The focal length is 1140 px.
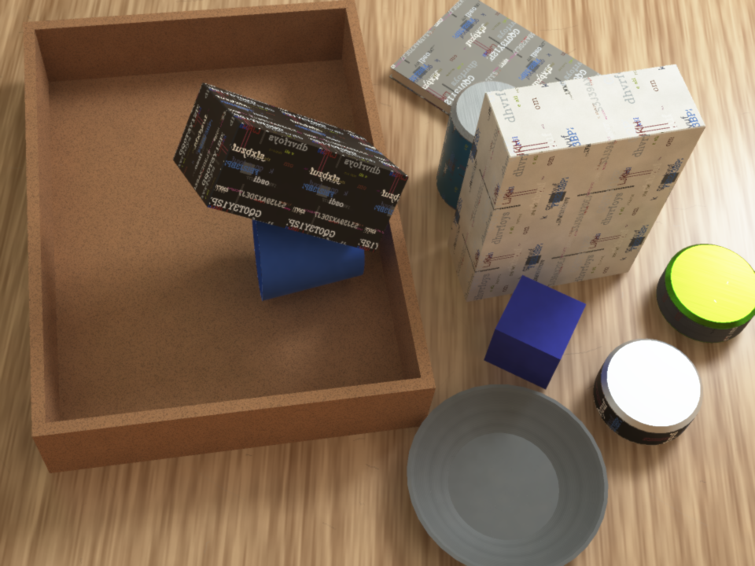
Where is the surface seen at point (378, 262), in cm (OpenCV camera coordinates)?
(0.1, -1.8, 100.7)

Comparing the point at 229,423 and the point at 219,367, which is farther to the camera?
the point at 219,367

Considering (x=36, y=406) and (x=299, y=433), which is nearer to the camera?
(x=36, y=406)

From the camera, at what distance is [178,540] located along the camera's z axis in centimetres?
87.2

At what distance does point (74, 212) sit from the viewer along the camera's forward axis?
1.007 meters

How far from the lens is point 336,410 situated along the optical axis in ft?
2.878

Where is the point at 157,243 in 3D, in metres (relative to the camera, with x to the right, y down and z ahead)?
(-0.193, -0.035, 0.998)

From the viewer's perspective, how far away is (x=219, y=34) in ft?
3.474

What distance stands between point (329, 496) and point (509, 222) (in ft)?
0.847

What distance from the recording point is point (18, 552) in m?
0.858

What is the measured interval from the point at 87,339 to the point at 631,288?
474 mm

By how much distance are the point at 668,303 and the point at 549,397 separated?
144 mm

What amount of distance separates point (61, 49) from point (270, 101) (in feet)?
0.644

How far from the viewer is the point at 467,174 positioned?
3.026ft

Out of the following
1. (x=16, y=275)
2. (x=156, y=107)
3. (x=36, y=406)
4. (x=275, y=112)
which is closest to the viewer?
(x=36, y=406)

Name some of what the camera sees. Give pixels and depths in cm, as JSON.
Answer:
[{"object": "block", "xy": [534, 332], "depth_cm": 92.1}, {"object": "plate", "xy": [507, 478], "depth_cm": 91.4}]

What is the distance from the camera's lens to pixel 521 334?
919 millimetres

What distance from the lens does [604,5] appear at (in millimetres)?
1187
